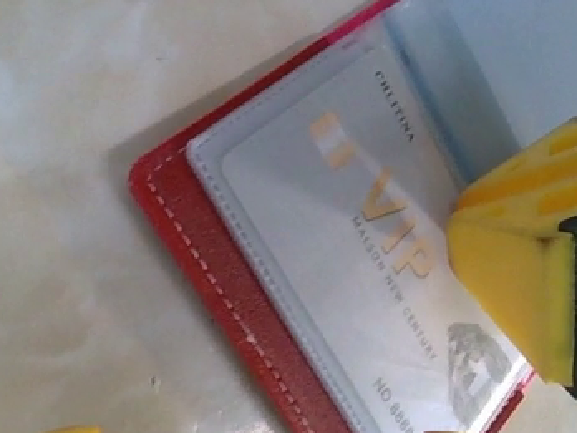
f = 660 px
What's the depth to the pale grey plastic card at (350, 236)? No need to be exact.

14 centimeters

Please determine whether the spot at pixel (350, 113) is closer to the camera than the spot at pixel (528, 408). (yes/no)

Yes

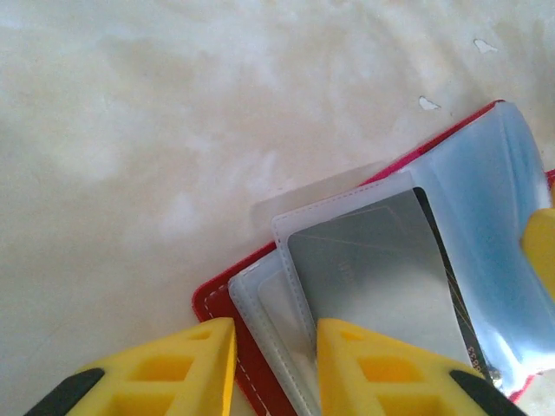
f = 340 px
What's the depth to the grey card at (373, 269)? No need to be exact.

10 centimeters

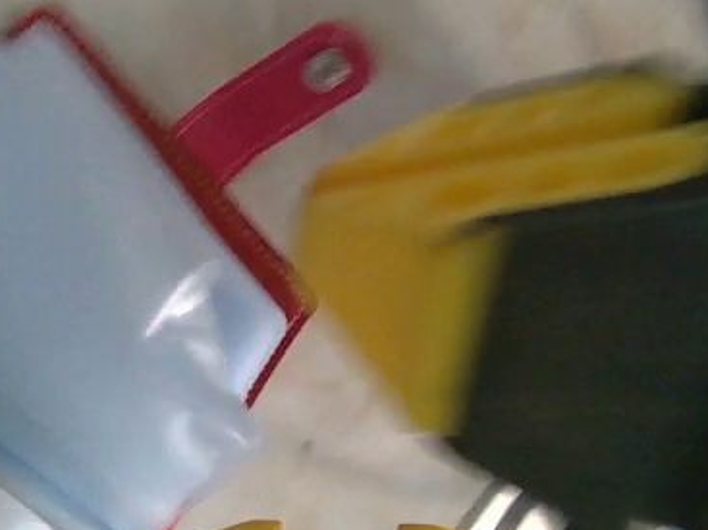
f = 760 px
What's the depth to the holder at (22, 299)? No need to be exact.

15 centimeters

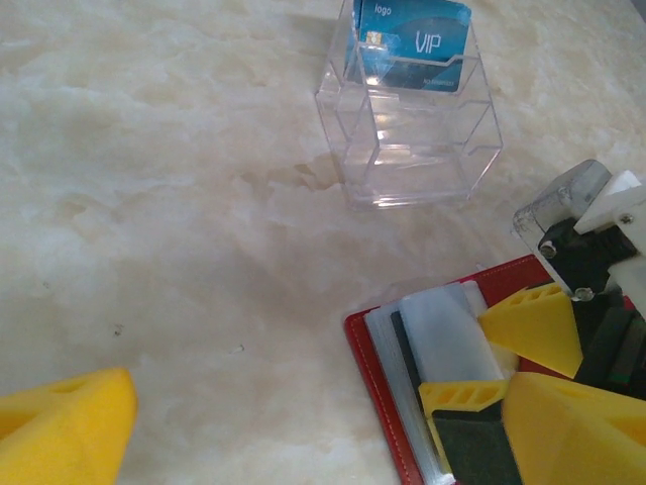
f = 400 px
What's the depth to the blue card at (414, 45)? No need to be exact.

26 centimeters

